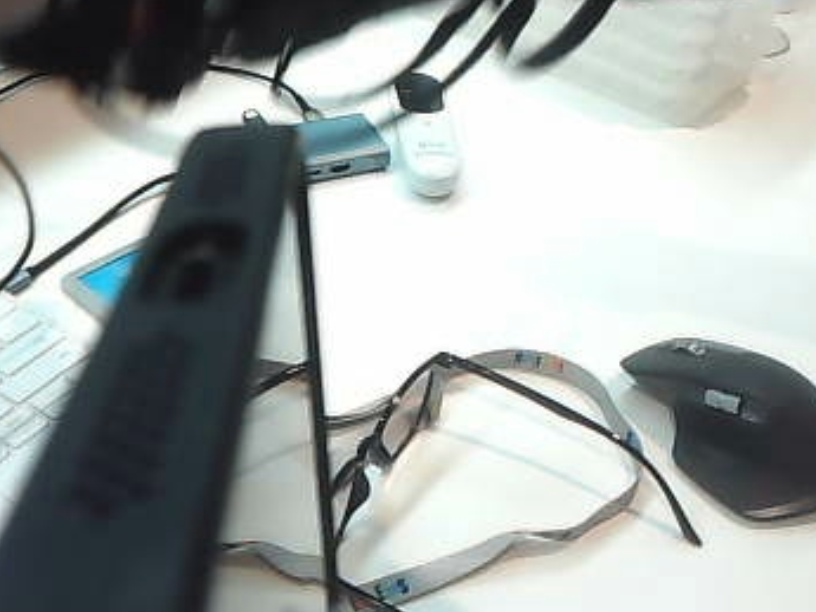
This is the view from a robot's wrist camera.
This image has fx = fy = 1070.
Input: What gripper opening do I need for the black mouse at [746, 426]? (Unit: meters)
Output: The physical width of the black mouse at [746, 426] comes out to 0.075 meters.
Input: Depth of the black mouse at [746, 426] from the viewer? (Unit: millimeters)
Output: The black mouse at [746, 426] is at a depth of 504 millimeters.
